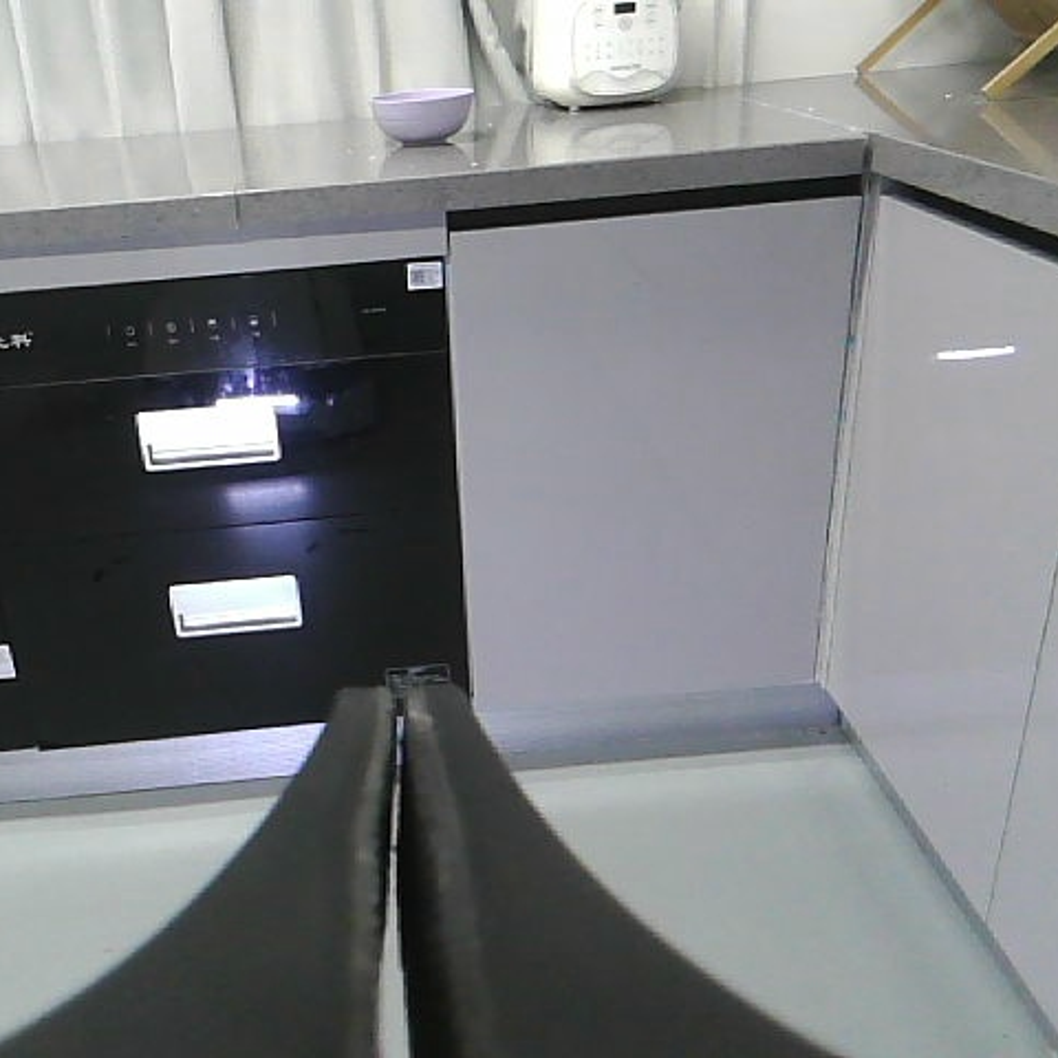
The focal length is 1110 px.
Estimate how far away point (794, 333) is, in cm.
128.9
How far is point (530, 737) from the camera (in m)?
1.532
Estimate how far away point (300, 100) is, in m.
1.667
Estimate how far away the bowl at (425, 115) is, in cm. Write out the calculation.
True size: about 11.7 cm
Opposite edges: (378, 120), (468, 112)
Size in the image = sqrt((468 - 378)^2 + (120 - 112)^2) = 90 px
Depth = focal length * true size / size in the image = 1110 * 11.7 / 90 = 144.3 cm
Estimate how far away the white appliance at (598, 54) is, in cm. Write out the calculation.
True size: about 20.2 cm
Opposite edges: (527, 54), (677, 54)
Size in the image = 677 - 527 = 150 px
Depth = focal length * true size / size in the image = 1110 * 20.2 / 150 = 149.5 cm
